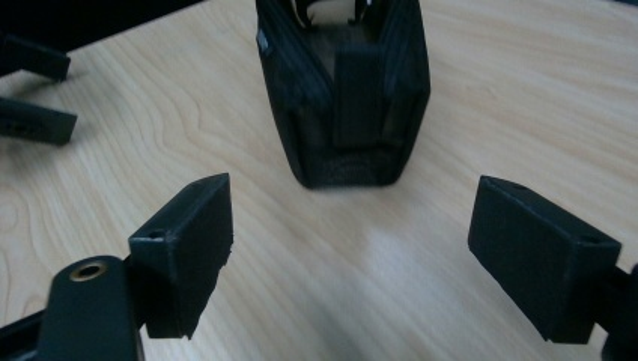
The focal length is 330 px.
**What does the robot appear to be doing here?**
It seems to be reaching for the black item on the table.

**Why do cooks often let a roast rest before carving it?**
Resting helps the meat hold on to its juices when it is cut.

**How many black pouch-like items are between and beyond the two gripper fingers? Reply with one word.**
One

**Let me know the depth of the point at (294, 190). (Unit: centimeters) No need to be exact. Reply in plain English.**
The point at (294, 190) lies at roughly 19 centimetres from the camera.

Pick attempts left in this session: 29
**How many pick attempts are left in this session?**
29 pick attempts

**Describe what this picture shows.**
A black pouch-like item lies on a light wood-grain surface, with dark gripper fingers reaching in from the left and right edges.

